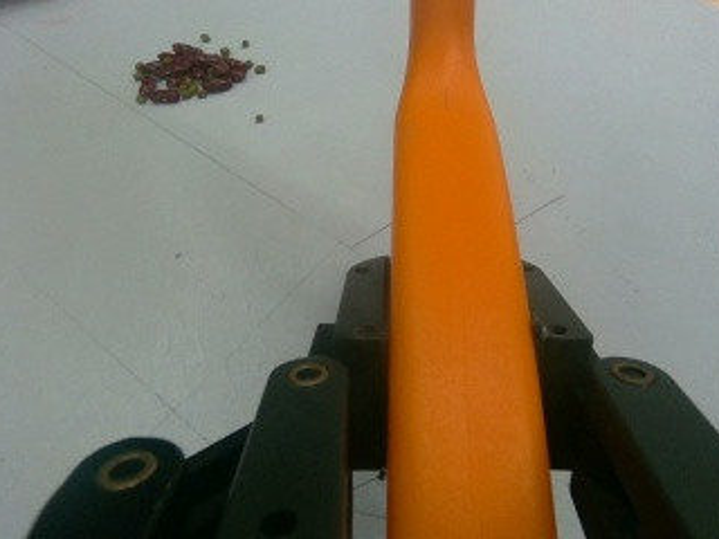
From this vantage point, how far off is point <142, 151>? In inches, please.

9.7 in.

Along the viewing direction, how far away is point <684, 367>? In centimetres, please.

I'd say 18.0 cm.

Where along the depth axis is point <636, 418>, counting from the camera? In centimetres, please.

Maybe 5.9 cm.

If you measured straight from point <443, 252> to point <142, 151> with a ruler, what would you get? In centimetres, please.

I get 20.9 cm.

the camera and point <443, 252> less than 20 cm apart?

Yep.

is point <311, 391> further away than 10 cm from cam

Nope.

